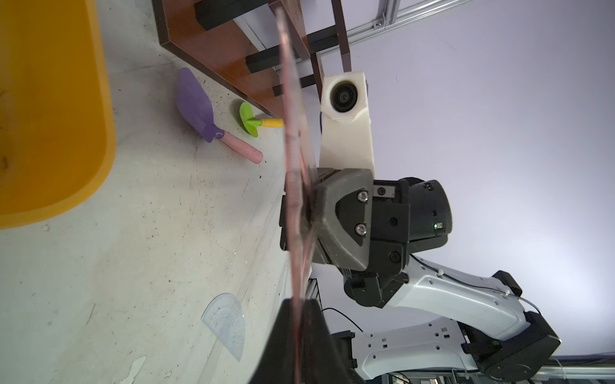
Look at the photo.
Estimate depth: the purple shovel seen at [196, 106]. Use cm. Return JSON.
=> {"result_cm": 30.4}
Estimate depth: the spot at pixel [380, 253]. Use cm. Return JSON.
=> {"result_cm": 15.2}
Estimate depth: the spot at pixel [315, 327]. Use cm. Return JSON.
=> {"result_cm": 7.0}
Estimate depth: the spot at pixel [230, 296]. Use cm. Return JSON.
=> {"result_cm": 32.0}
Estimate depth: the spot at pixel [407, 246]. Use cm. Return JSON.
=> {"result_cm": 15.7}
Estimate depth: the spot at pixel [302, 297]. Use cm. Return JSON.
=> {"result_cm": 7.1}
